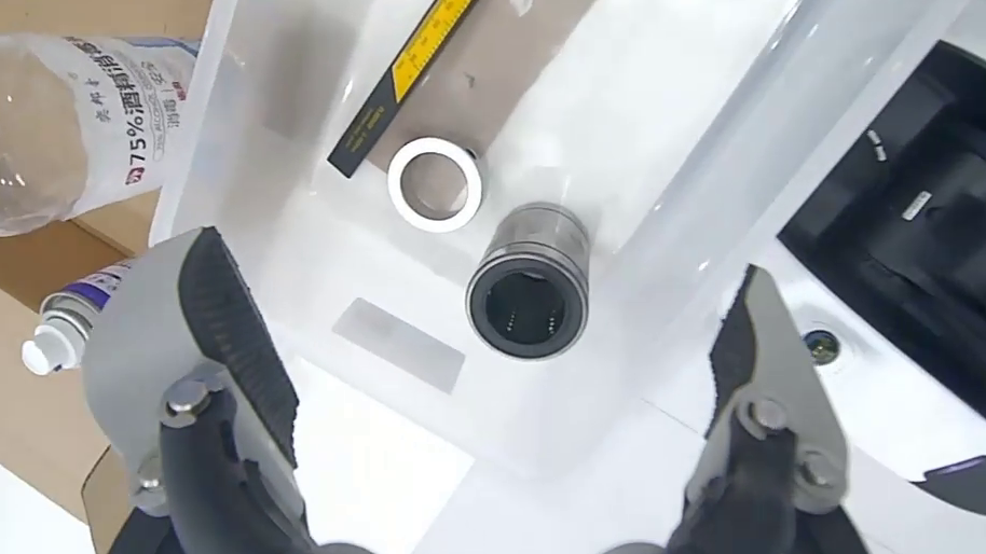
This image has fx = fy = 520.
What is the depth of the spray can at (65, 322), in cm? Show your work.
Physical size ≈ 5.1 cm
Edges: (38, 376), (92, 272)
Size in pixels = √((92 - 38)² + (376 - 272)²) = 117 px
Distance = focal length · physical size / size in pixels = 520 · 5.1 / 117 = 22.7 cm
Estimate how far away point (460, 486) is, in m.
0.36
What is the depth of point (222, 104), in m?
0.19
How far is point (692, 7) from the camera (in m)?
0.23
